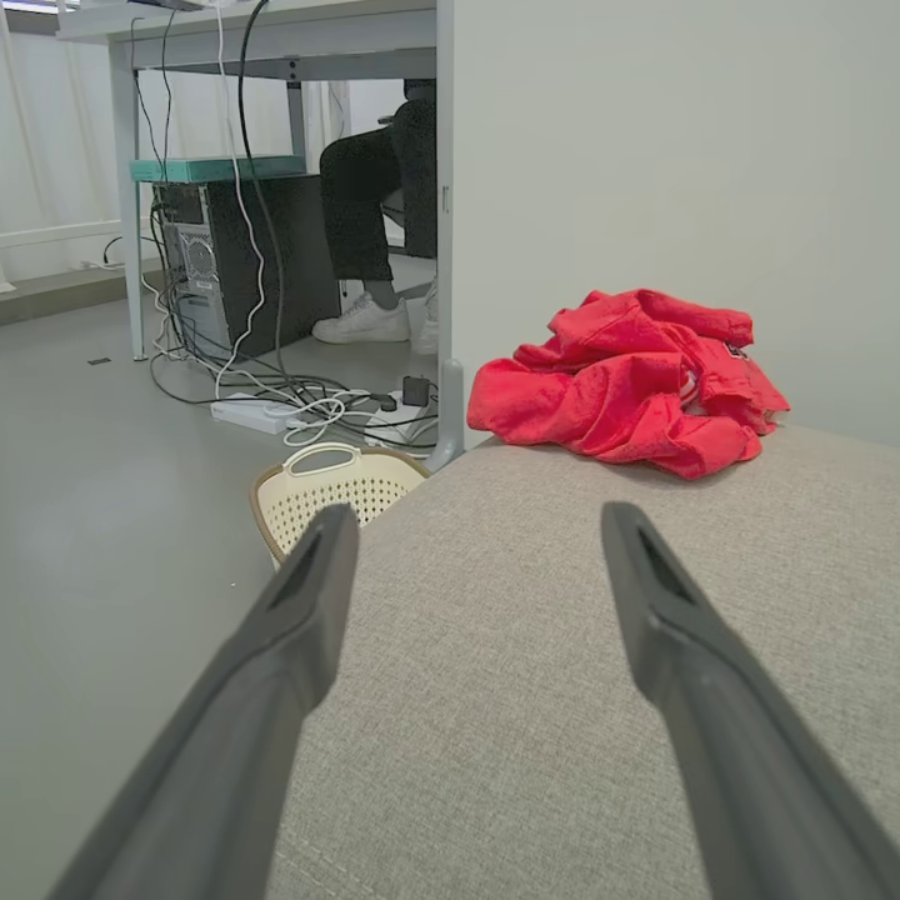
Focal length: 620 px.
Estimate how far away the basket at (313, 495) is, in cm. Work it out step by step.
Actual size ≈ 23.2 cm
Edge pixels: (256, 522), (402, 454)
Size in the image = √((402 - 256)² + (522 - 454)²) = 161 px
Depth = focal length × actual size / size in the image = 620 × 23.2 / 161 = 89.3 cm
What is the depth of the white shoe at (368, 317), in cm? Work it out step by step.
Actual size ≈ 25.5 cm
Edge pixels: (325, 319), (406, 317)
Size in the image = √((406 - 325)² + (319 - 317)²) = 81 px
Depth = focal length × actual size / size in the image = 620 × 25.5 / 81 = 195.2 cm
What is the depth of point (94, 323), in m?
2.048
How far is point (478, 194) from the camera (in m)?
0.888
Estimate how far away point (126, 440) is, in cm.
134.0
